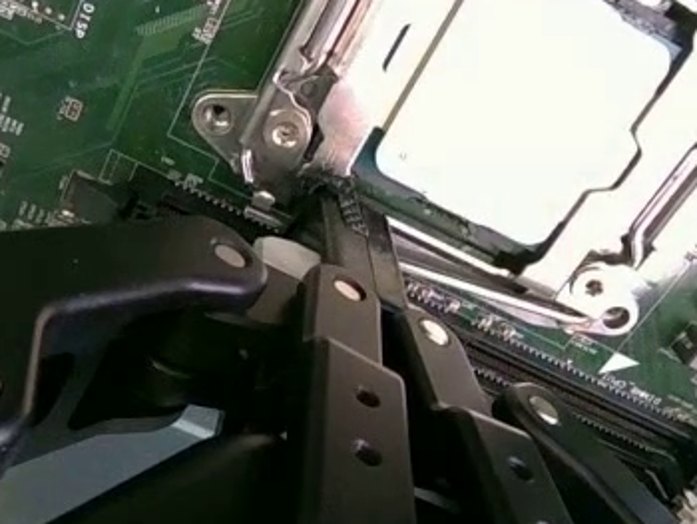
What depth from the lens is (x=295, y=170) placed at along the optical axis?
0.496 ft

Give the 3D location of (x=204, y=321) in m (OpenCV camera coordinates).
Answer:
(-0.019, 0.008, 0.105)

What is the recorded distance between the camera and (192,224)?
113 mm

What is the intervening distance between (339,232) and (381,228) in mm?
13

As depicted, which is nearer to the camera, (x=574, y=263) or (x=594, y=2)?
(x=594, y=2)

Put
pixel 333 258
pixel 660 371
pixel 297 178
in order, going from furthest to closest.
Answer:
pixel 660 371 → pixel 297 178 → pixel 333 258

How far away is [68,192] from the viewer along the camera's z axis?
6.13 inches

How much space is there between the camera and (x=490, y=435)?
0.099m

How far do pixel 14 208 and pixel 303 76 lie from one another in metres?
0.066

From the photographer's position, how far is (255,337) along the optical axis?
108 mm

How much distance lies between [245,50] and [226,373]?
6.6 cm

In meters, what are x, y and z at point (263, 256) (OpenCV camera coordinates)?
(-0.014, -0.001, 0.126)

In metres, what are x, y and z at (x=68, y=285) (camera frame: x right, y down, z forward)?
(-0.032, 0.003, 0.088)

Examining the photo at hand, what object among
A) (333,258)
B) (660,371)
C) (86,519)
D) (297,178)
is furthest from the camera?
(660,371)

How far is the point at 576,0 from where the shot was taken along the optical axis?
137mm

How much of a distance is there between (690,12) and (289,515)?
0.116 meters

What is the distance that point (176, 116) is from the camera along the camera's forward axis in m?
0.150

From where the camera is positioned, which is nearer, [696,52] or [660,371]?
[696,52]

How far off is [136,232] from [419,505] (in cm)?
5.0

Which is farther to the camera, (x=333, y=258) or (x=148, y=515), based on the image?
(x=333, y=258)

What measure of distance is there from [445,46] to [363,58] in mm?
14

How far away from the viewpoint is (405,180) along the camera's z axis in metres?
0.150

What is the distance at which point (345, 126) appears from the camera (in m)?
0.146
